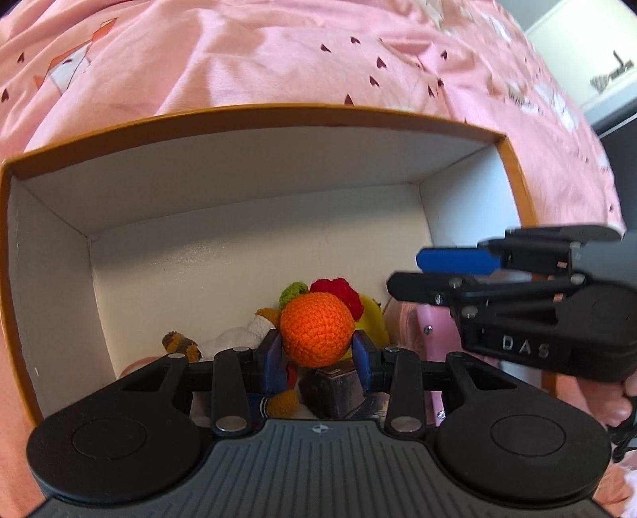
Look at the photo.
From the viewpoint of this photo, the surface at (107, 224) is 13.9 centimetres away.
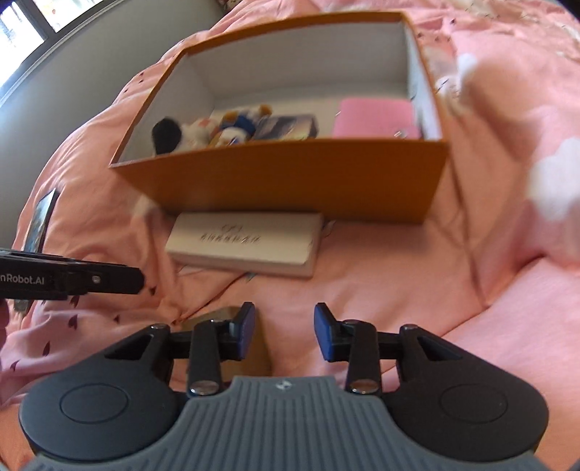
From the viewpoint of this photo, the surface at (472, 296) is 17.0 centimetres away.
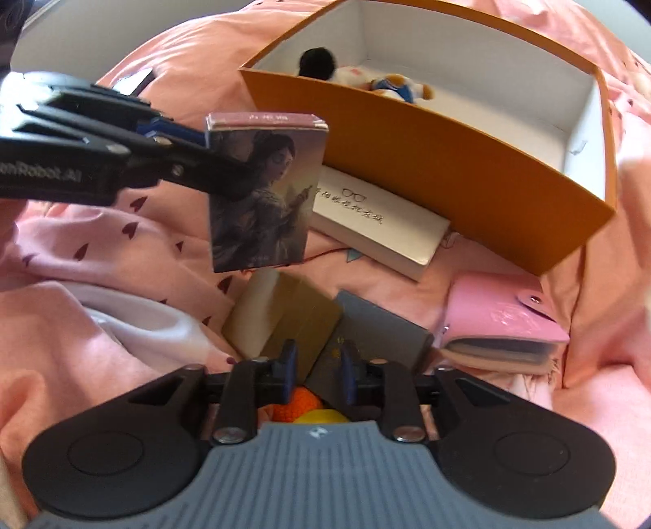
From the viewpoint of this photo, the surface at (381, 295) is 21.3 centimetres away.
